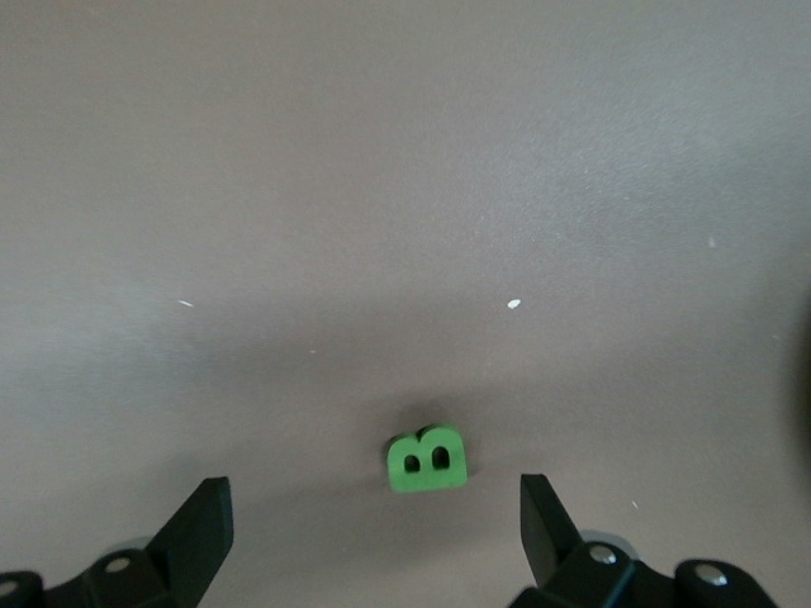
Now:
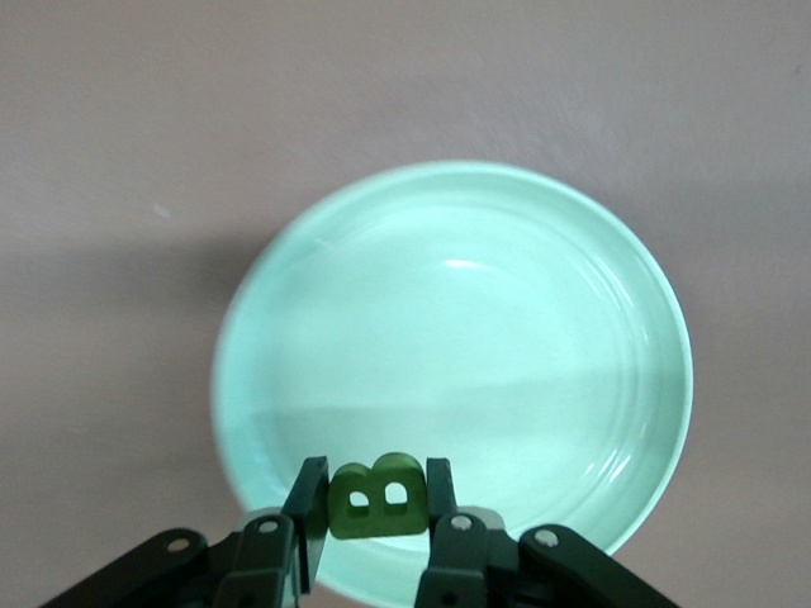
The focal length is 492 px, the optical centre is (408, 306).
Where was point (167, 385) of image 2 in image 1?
[736, 431]
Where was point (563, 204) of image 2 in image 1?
out of view
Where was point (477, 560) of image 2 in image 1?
on the gripper
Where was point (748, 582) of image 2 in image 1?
out of view
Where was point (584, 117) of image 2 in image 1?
out of view
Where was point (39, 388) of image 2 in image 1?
[597, 459]
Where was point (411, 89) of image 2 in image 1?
out of view
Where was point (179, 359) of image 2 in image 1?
[746, 398]
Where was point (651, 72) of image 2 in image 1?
out of view
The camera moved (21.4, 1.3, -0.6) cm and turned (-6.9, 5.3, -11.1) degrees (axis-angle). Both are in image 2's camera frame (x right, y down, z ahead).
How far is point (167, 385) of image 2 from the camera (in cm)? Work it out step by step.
Match in image 1: (736, 431)
Lens distortion: small
With the camera's turn undone = (736, 431) rotated by (6.9, -5.3, 11.1) degrees = (644, 416)
Shift in x = 644 - 167 = 477 px
Pixels from centre = 644 - 408 = 236 px
Depth = (focal length * move right - pixels from centre * move ahead) / shift = (492 * 21.4 - 236 * (-0.6)) / 477 = (10528.8 - (-141.6)) / 477 = 10670.4 / 477 = 22.4 cm
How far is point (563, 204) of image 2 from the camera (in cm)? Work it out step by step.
Match in image 1: out of view, so can't triangulate
Depth ≈ 19.2 cm
